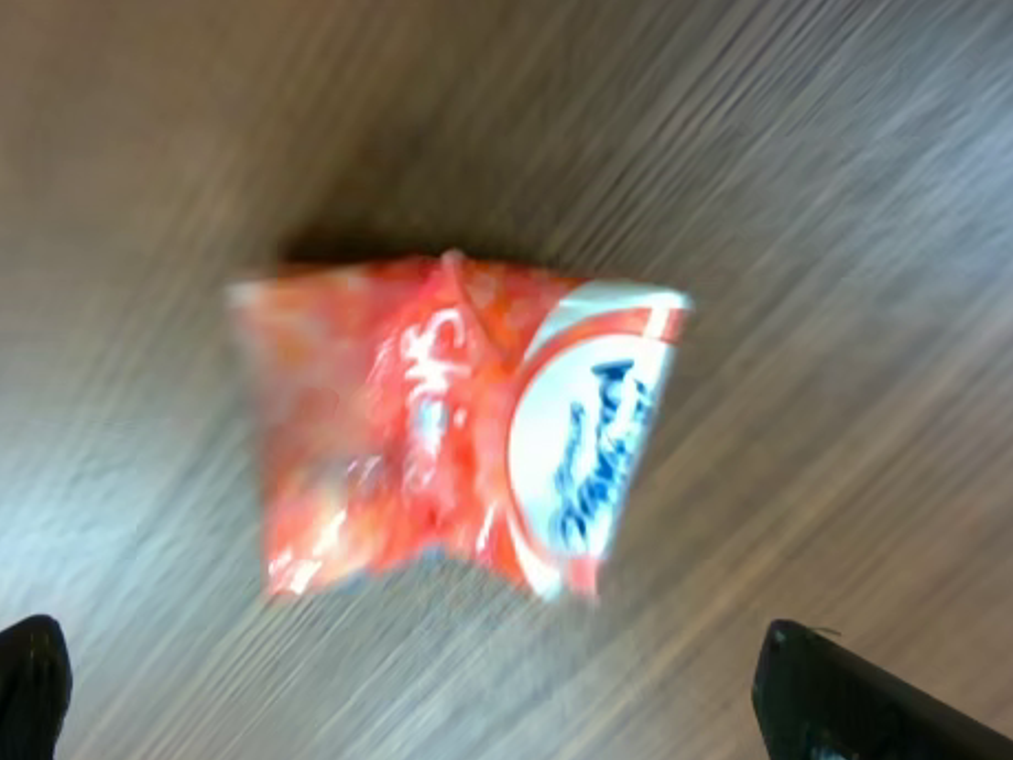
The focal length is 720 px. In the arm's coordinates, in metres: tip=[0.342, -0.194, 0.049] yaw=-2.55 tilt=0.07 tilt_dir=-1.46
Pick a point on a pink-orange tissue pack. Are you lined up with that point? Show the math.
Pink-orange tissue pack: at (459, 373)
Where the gripper would land: (406, 539)
Gap right in the picture ≈ 0.009 m
Gap up in the picture ≈ 0.028 m
Picture right, in the arm's axes = (cos(yaw), sin(yaw)) = (cos(-2.55), sin(-2.55)) = (-0.830, -0.558)
Picture up, in the arm's axes = (-sin(yaw), cos(yaw)) = (0.558, -0.830)
Move = gap right × picture right + gap up × picture up = 0.009 × (-0.830, -0.558) + 0.028 × (0.558, -0.830) = (0.008, -0.028) m
Goal = tip + move = (0.342, -0.194) + (0.008, -0.028) = (0.350, -0.222) m
Distance to move = √(0.008² + (-0.028)²) = 0.029 m
Lined up (within 0.02 m)? 0.029 ≥ 0.02, so no
